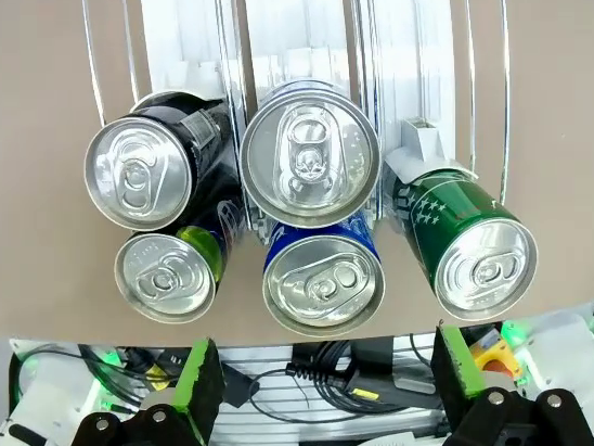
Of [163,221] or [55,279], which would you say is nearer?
[163,221]

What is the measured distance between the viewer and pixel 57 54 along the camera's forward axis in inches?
9.82

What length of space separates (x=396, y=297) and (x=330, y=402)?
31.8 cm

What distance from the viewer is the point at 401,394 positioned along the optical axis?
20.31 inches

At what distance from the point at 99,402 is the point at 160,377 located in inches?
4.87

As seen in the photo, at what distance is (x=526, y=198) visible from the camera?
294 mm

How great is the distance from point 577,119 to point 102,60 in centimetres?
38.4

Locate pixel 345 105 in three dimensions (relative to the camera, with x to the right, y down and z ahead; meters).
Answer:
(0.017, -0.042, 0.134)

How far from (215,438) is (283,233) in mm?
632

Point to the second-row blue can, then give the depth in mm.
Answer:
(311, 156), 139 mm

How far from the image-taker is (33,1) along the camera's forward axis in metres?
0.23

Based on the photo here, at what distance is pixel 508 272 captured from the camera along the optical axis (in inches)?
6.29

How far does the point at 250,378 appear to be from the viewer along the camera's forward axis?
0.57 metres

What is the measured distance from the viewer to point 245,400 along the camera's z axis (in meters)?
0.57

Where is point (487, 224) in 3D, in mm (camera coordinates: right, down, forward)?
(79, 0, 151)

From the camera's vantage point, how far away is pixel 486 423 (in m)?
0.08

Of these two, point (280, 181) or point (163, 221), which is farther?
point (163, 221)
